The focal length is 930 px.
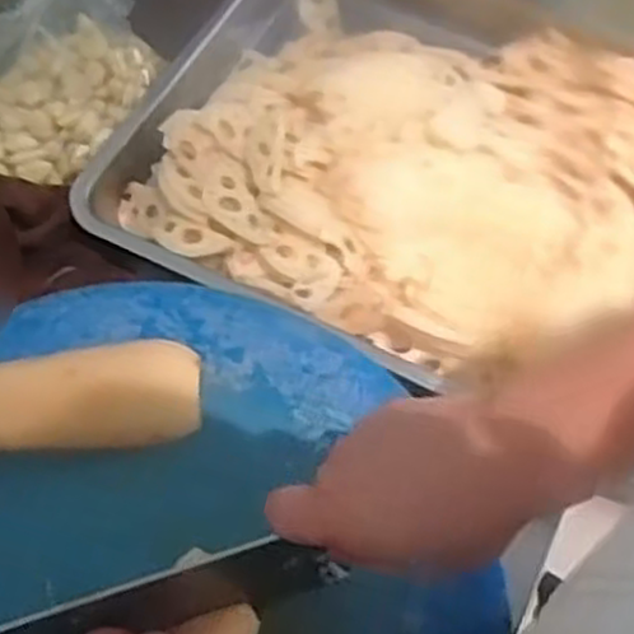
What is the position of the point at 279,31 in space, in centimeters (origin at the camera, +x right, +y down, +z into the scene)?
(-3.6, -26.5, 87.4)

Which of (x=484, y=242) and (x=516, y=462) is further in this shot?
(x=484, y=242)

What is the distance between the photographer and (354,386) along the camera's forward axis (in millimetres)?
591

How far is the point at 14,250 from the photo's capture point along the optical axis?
0.698 metres

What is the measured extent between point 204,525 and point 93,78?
15.53 inches

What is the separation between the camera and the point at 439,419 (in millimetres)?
439

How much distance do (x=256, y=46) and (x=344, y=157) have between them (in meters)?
0.250

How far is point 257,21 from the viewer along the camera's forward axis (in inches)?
34.19

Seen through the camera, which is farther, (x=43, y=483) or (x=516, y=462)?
(x=43, y=483)

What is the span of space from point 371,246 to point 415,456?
0.873 feet

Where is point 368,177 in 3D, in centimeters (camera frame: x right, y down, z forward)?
(3.5, -9.8, 66.8)

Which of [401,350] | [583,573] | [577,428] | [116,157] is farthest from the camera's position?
[116,157]

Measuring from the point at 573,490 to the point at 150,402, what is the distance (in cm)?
25.6

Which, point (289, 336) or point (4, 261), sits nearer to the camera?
point (289, 336)

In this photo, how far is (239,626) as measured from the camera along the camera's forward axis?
0.495 metres

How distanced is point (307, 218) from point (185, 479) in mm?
212

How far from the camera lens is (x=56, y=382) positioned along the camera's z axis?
0.550 m

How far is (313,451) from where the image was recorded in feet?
1.879

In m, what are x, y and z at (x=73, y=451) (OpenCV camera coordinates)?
(-0.151, 0.083, 0.563)

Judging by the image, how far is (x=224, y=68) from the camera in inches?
33.01

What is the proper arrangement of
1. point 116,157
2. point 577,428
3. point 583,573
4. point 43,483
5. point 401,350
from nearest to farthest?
1. point 583,573
2. point 577,428
3. point 43,483
4. point 401,350
5. point 116,157

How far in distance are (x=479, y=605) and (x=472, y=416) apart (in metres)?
0.144

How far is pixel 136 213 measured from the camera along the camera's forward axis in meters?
0.727
